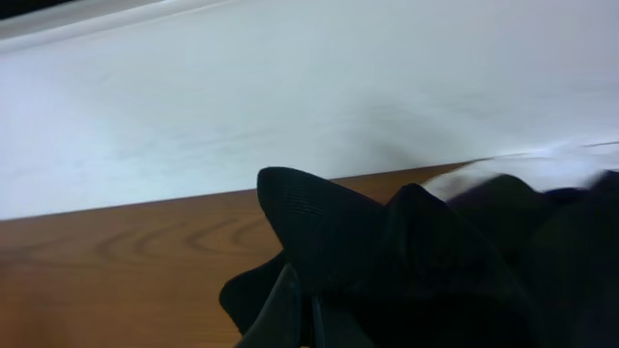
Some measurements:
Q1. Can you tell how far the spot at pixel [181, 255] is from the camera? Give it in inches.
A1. 22.7

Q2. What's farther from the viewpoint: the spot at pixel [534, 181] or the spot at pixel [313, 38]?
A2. spot at pixel [534, 181]

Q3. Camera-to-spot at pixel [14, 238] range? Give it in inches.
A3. 27.8

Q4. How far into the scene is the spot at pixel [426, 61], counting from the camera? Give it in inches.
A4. 16.3

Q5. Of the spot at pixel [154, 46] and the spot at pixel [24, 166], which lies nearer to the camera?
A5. spot at pixel [154, 46]

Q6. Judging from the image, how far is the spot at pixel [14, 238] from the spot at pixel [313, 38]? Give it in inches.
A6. 31.8

